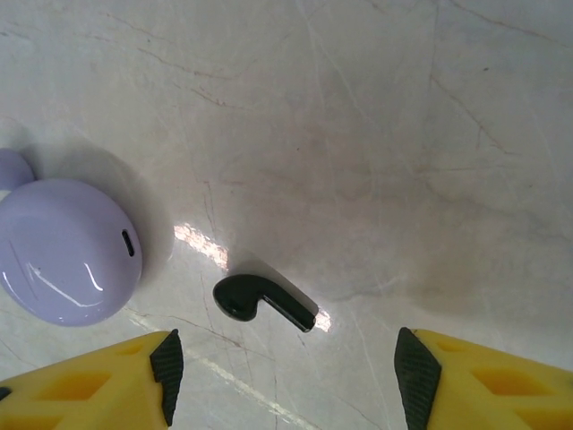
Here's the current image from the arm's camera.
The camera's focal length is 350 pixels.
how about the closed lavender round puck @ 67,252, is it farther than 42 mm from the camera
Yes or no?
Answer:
yes
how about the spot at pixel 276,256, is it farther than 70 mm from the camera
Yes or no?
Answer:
yes
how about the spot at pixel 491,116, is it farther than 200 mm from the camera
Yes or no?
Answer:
no
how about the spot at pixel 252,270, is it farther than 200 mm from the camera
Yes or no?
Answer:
no
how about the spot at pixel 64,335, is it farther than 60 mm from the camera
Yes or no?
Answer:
yes
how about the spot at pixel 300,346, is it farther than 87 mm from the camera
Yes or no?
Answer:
yes
